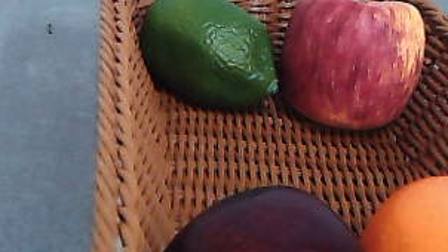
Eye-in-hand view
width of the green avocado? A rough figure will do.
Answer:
0.06 m
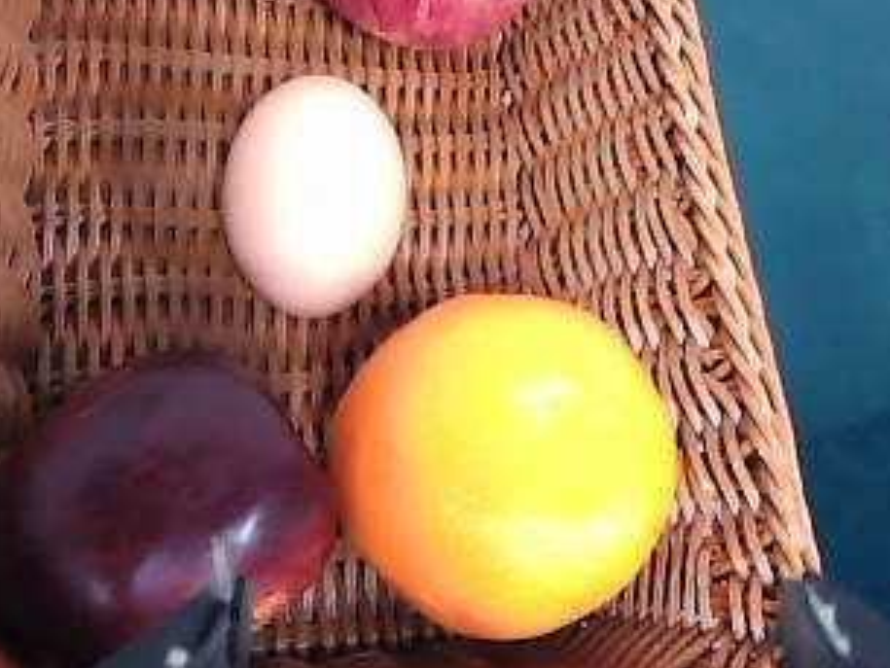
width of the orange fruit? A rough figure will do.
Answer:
0.07 m
